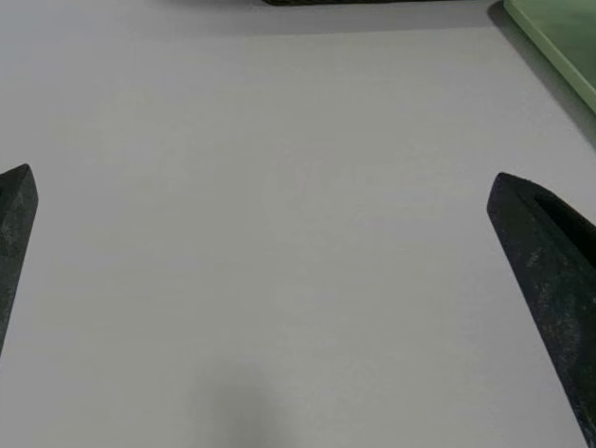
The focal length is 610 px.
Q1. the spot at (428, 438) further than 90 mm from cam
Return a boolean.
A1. True

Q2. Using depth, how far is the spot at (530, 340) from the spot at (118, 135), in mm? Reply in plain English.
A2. Estimated: 223 mm.

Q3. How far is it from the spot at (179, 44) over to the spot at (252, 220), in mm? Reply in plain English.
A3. My estimate is 190 mm.

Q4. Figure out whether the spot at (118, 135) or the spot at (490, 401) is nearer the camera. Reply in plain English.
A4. Closer: the spot at (490, 401)

